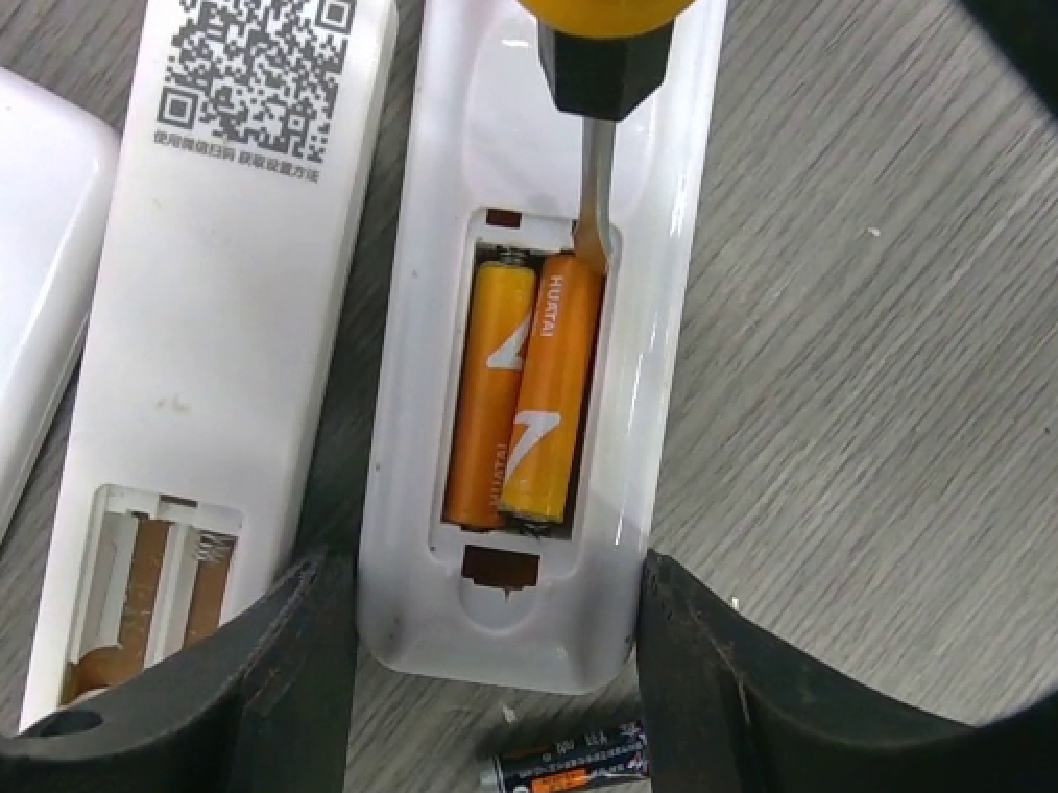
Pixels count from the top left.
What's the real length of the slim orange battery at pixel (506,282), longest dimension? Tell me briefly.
Somewhere around 4.5 centimeters.

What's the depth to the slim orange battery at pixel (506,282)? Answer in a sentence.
The slim orange battery at pixel (506,282) sits about 13.1 centimeters away.

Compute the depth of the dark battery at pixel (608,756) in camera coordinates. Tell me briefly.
15.5 centimeters, roughly.

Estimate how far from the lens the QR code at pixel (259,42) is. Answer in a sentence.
It's roughly 12.2 centimeters from the lens.

